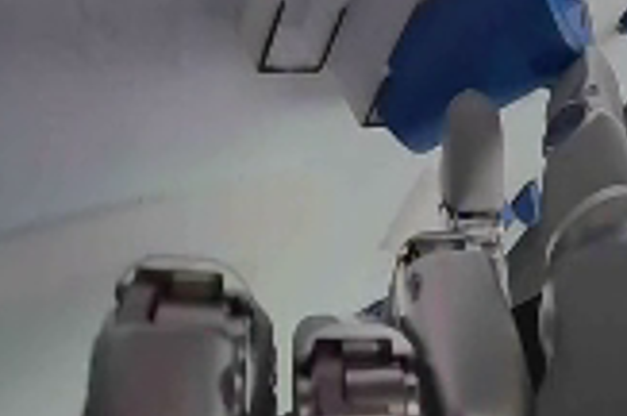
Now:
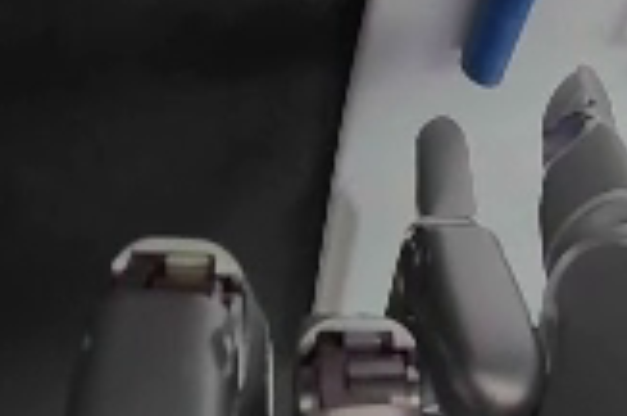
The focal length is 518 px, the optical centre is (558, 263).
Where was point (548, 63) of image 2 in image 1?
[100, 91]
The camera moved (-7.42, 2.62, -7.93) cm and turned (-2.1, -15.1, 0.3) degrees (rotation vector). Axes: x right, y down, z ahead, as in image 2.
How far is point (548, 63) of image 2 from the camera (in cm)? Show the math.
Same point in image 1: (100, 91)
Lens distortion: too large to triangulate
Estimated depth ≈ 19.0 cm
